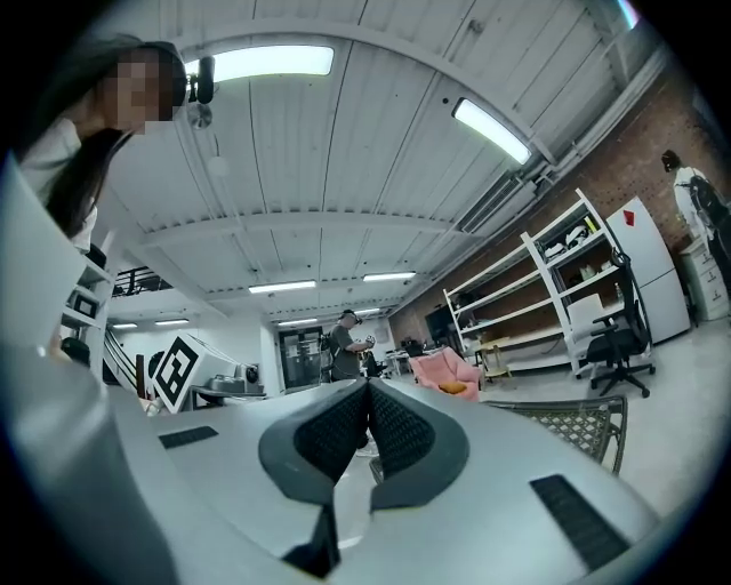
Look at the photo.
Between the spot at x=222, y=238 and the spot at x=271, y=336, which is nearer the lens?
Answer:
spot at x=222, y=238
Between the spot at x=335, y=239 and the spot at x=468, y=178, which is nearer the lens?
Answer:
spot at x=468, y=178
Between the spot at x=479, y=302 and the spot at x=411, y=191, which is nearer the lens?
Answer:
spot at x=411, y=191
Determine the distance from the spot at x=335, y=239 to the spot at x=479, y=302. Use metres. Digits only.
Answer:
2.81
